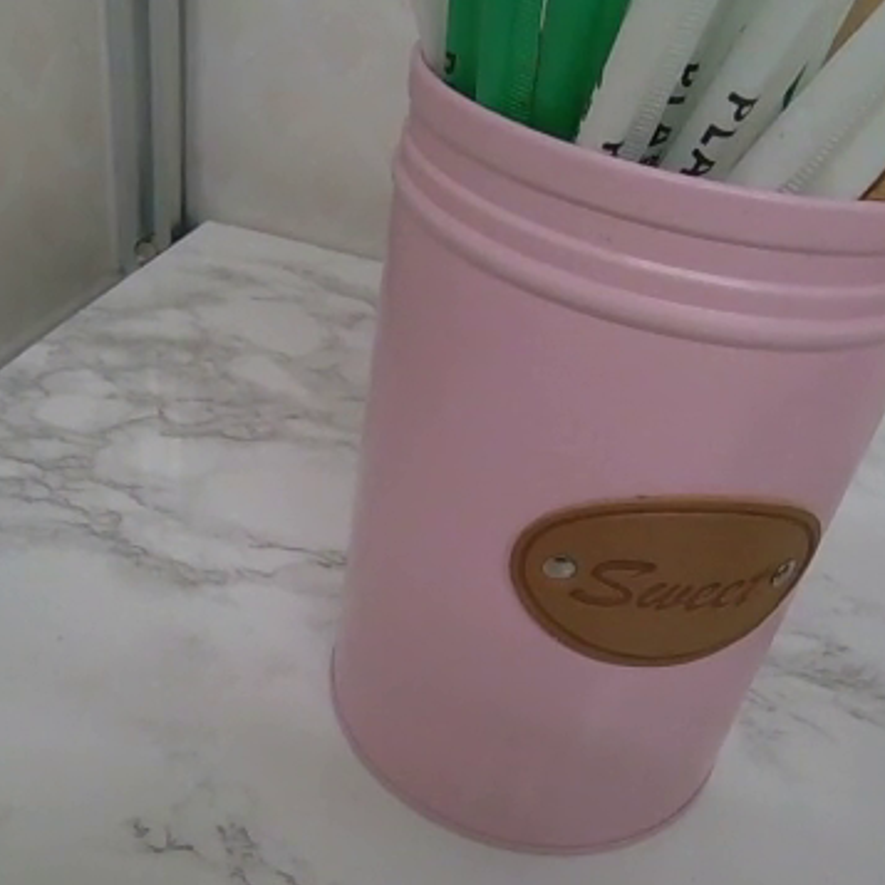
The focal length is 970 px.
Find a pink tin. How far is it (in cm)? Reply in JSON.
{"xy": [633, 462], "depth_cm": 16.0}
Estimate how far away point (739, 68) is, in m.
0.128
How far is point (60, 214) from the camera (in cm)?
45.0
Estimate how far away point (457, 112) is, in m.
0.148
